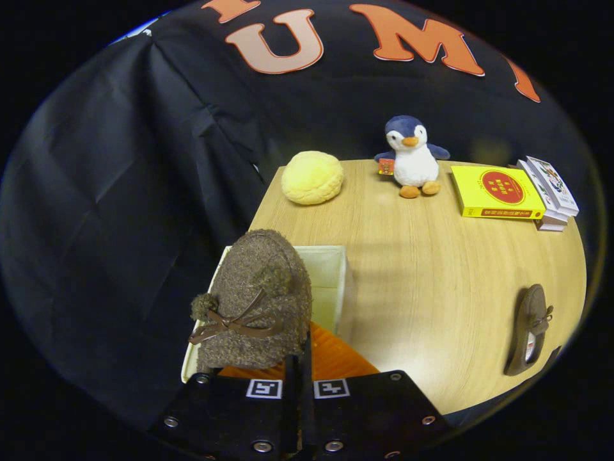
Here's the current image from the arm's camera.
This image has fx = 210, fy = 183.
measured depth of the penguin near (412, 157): 16 inches
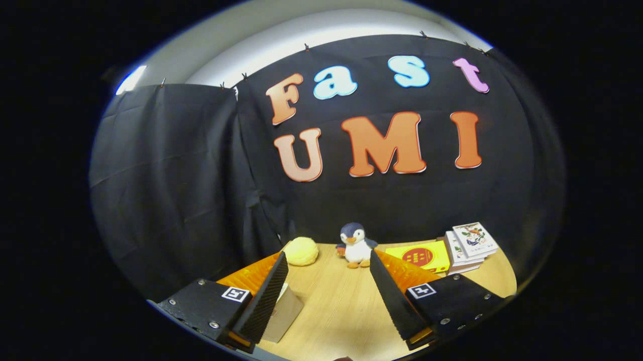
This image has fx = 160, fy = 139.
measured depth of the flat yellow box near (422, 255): 20 inches
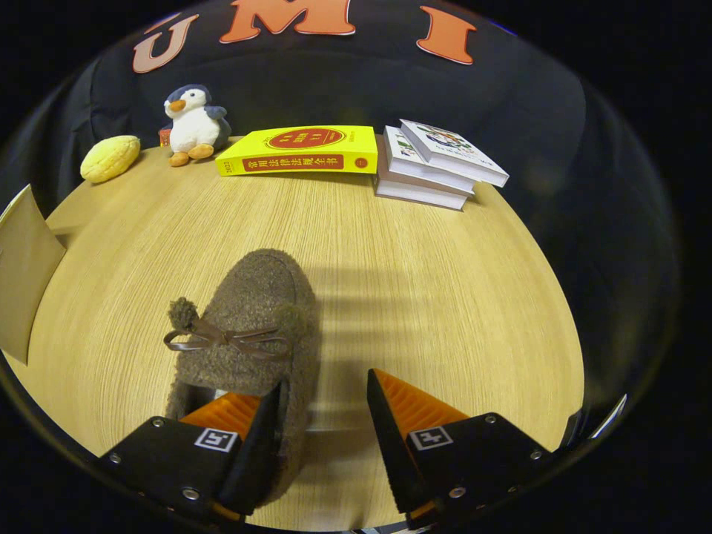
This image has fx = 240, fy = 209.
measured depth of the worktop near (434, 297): 9 inches
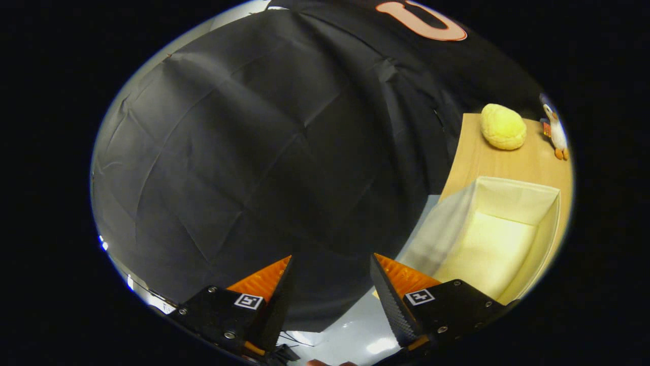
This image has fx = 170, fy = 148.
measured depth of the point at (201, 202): 17 inches
